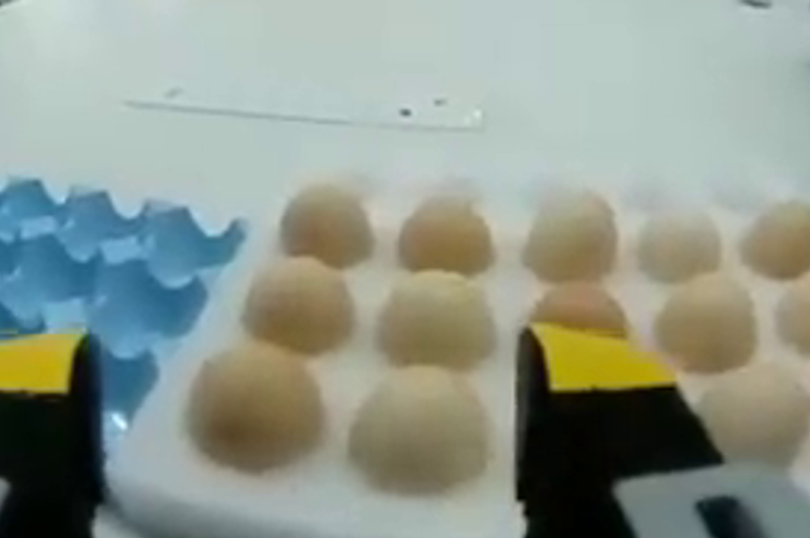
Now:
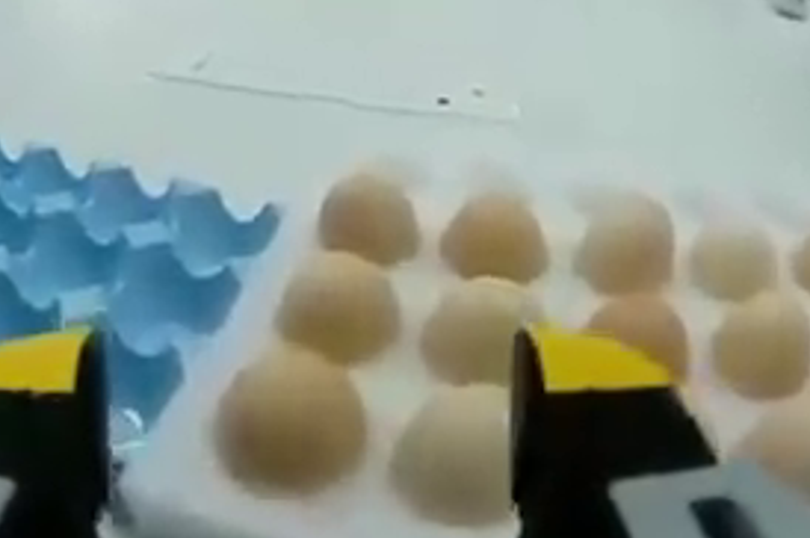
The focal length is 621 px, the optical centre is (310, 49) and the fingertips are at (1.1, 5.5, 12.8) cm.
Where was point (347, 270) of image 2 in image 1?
[306, 273]
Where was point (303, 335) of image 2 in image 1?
[266, 332]
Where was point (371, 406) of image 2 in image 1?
[327, 392]
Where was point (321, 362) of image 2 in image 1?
[283, 355]
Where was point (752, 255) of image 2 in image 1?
[697, 240]
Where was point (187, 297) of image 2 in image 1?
[161, 306]
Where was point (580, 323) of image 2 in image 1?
[525, 311]
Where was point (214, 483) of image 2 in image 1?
[189, 469]
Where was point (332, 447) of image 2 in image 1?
[292, 431]
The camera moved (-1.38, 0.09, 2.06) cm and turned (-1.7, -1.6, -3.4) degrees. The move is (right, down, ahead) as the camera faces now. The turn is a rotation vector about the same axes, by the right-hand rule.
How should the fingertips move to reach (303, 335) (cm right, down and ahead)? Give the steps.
Match in image 1: (266, 332)
Lens distortion: too large to triangulate
Estimated depth: about 18.9 cm
Right of the camera: about -0.2 cm
Down from the camera: about 9.4 cm
From the fingertips = (right, down, depth) - fingertips = (-0.2, 9.4, 18.9) - (1.1, 5.5, 12.8) = (-1.3, 3.9, 6.1) cm
Would closing now pinch that exact spot? no
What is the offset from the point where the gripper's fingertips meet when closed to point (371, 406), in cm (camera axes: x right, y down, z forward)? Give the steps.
Match in image 1: (327, 392)
Lens distortion: too large to triangulate
Estimated depth: about 16.5 cm
Right of the camera: about 1.8 cm
Down from the camera: about 10.8 cm
From the fingertips = (right, down, depth) - fingertips = (1.8, 10.8, 16.5) - (1.1, 5.5, 12.8) = (0.7, 5.3, 3.7) cm
Would closing now pinch that exact spot? no
